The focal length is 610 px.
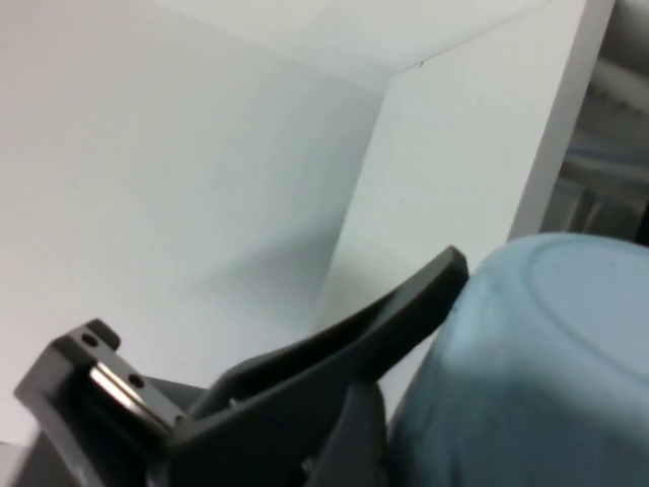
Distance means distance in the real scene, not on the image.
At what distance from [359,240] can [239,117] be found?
0.29m

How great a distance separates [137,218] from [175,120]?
0.17 m

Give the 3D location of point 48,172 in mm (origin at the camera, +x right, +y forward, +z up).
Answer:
(-412, 950, 120)

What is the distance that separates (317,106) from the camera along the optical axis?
42.65 inches

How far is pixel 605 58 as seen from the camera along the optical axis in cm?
66.6

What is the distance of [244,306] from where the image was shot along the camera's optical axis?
1.10 m

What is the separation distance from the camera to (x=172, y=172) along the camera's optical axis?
3.339ft

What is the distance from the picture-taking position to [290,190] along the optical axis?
110.3 cm

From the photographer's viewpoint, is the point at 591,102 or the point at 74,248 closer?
the point at 591,102

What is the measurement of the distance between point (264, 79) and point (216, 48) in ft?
0.30

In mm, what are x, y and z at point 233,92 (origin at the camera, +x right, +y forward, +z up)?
(-138, 1030, 265)

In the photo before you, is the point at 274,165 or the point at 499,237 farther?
the point at 274,165

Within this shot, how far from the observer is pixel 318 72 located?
3.513 feet

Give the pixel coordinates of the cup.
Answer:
(537, 386)

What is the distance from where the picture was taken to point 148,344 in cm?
103.6

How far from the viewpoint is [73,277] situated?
0.98 metres

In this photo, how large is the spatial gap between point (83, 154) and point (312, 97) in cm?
39.3
